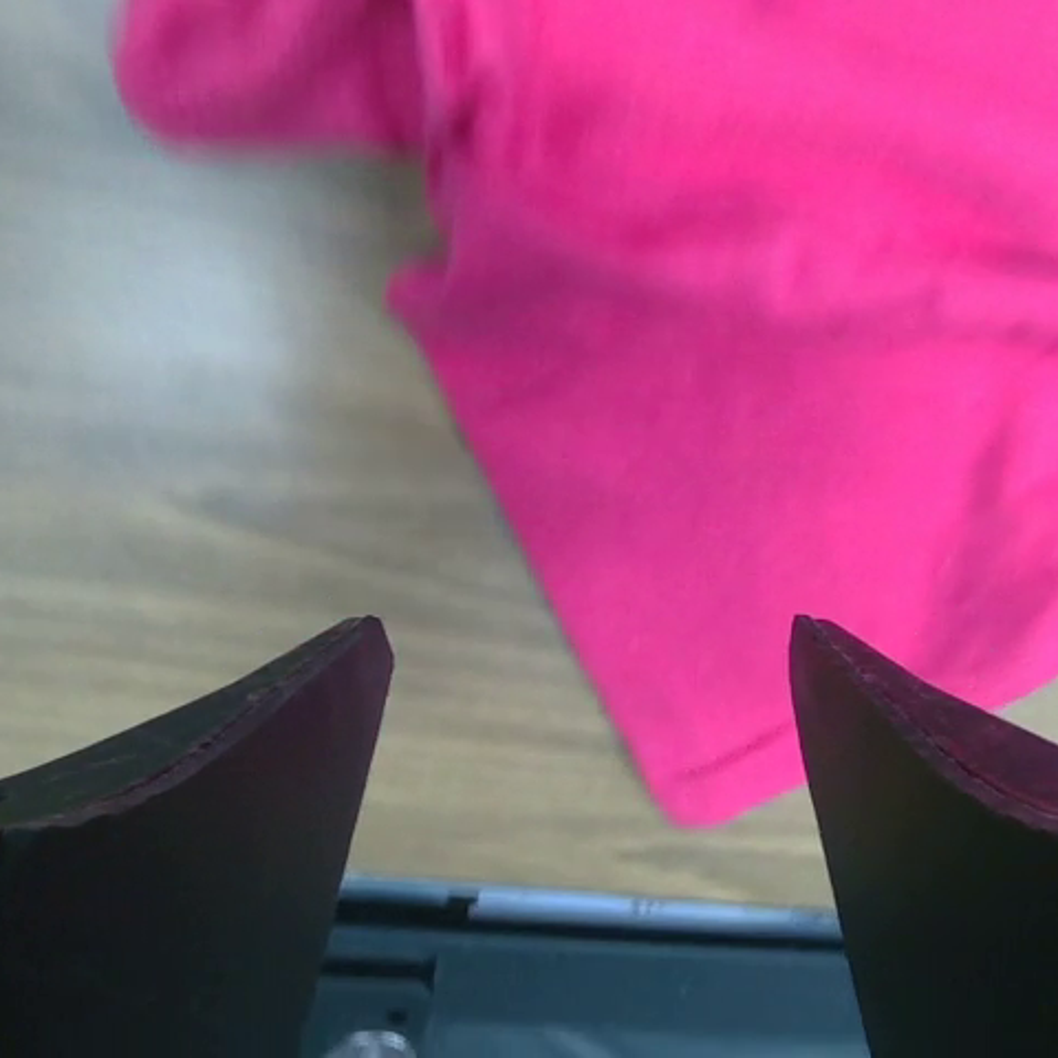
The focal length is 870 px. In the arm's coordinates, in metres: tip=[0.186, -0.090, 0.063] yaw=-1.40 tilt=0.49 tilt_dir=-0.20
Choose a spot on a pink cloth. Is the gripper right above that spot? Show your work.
Pink cloth: at (858, 314)
Where the gripper would land: (550, 513)
Offset right in the picture ≈ 0.070 m
Offset up in the picture ≈ 0.042 m
Picture right, in the arm's axes = (cos(yaw), sin(yaw)) = (cos(-1.40), sin(-1.40)) = (0.170, -0.985)
Picture up, in the arm's axes = (-sin(yaw), cos(yaw)) = (0.985, 0.170)
Move = offset right × picture right + offset up × picture up = 0.070 × (0.170, -0.985) + 0.042 × (0.985, 0.170) = (0.053, -0.062) m
Target = tip + move = (0.186, -0.090) + (0.053, -0.062) = (0.239, -0.152) m
Length of the move = √(0.053² + (-0.062)²) = 0.082 m
Lined up (within 0.02 m)? 0.082 ≥ 0.02, so no
